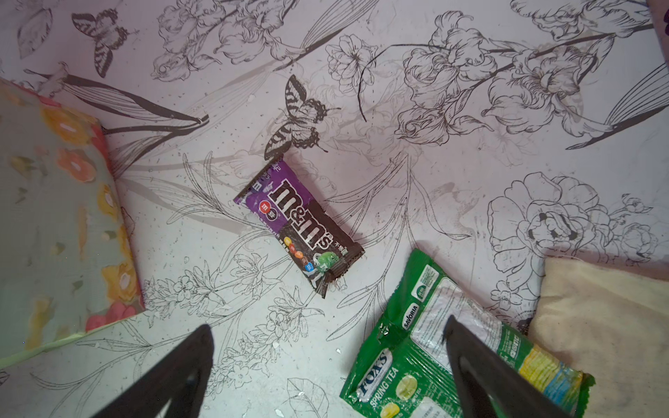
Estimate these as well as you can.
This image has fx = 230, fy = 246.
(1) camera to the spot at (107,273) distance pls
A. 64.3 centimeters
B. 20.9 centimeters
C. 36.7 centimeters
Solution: B
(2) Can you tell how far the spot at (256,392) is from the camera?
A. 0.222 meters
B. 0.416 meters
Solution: A
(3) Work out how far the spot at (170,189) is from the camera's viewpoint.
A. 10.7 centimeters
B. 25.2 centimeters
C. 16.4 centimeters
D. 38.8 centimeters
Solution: B
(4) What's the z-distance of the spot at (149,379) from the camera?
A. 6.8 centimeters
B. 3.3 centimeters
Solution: A
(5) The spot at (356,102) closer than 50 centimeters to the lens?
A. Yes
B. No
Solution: A
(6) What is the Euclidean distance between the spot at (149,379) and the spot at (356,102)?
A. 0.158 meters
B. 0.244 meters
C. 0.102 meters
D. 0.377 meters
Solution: B
